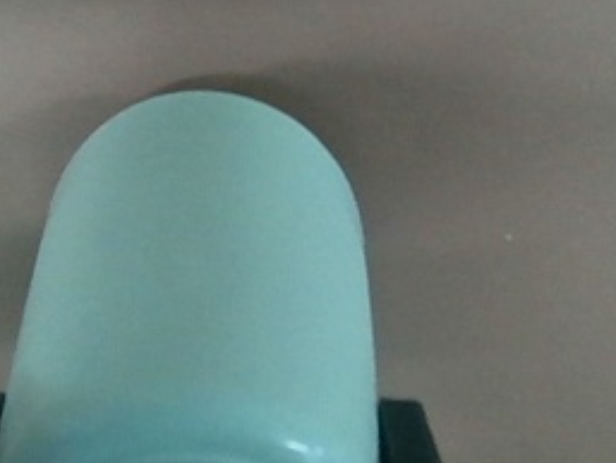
Query: Find a pale green cup and give the pixel.
Result: (x=185, y=368)
Query: How far apart, point to point, are the spot at pixel (x=154, y=231) and the spot at pixel (x=94, y=161)?
Result: ~3.7 cm
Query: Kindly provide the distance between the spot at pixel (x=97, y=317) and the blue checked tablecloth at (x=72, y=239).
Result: blue checked tablecloth not visible
